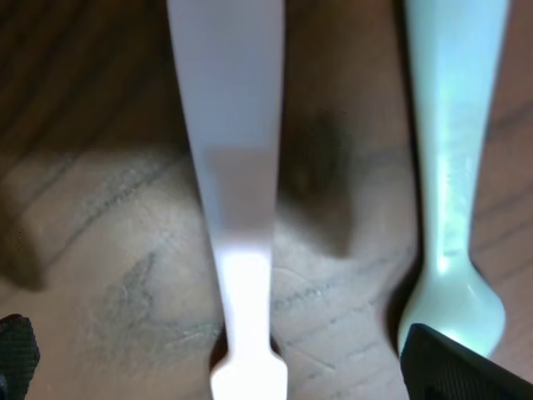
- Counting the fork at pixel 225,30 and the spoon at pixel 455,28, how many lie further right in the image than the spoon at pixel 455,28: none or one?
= none
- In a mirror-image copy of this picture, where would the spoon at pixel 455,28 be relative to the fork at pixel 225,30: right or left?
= left
